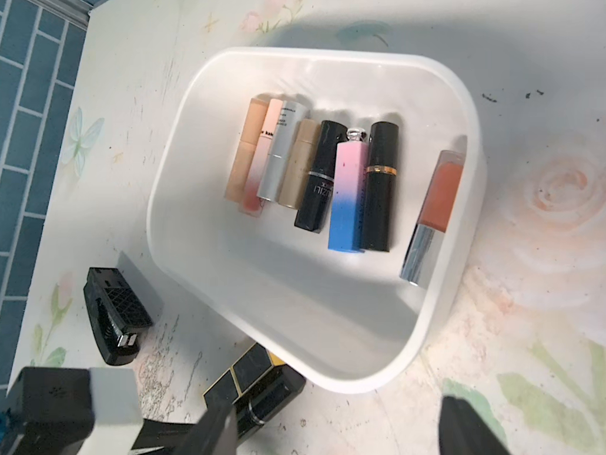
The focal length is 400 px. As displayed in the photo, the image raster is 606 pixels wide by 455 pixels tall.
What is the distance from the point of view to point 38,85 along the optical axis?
0.665m

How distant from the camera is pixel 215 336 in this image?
0.355m

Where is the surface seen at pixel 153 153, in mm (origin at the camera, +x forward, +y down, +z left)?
(470, -81, 173)

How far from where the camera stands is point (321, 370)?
0.208 meters

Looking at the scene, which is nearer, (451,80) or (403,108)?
(451,80)

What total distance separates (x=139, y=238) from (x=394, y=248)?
0.309m

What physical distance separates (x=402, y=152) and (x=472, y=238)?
75mm

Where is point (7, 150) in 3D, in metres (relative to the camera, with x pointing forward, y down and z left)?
(0.638, -0.114, 0.457)

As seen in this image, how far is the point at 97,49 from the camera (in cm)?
61.4

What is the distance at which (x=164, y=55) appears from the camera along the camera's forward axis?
19.30 inches

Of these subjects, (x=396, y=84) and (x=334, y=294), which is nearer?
(x=396, y=84)

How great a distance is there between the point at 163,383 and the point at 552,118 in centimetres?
37.1

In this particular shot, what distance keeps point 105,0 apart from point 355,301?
66.1cm

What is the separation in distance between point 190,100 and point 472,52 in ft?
0.715

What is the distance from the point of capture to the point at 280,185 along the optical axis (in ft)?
1.020

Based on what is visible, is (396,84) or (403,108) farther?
(403,108)

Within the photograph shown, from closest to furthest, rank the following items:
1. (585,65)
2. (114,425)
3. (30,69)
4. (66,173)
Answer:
(114,425) → (585,65) → (66,173) → (30,69)

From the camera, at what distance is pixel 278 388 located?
28.3 cm

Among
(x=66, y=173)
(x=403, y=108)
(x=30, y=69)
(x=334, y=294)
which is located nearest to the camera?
(x=403, y=108)

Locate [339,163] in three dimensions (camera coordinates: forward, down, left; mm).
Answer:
(276, -43, -27)

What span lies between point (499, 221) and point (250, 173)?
196mm

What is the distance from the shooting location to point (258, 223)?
344 millimetres

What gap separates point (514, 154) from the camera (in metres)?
0.224
